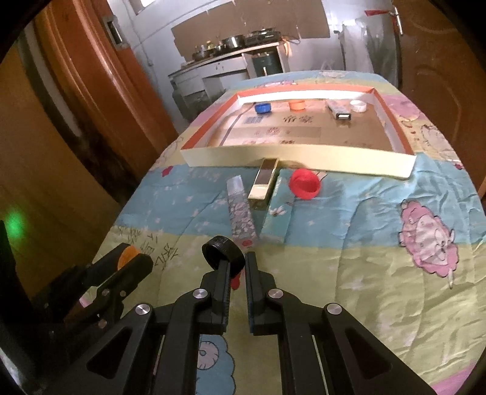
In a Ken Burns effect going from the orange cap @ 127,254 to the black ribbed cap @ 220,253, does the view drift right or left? right
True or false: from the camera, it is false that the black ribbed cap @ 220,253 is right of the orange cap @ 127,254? false
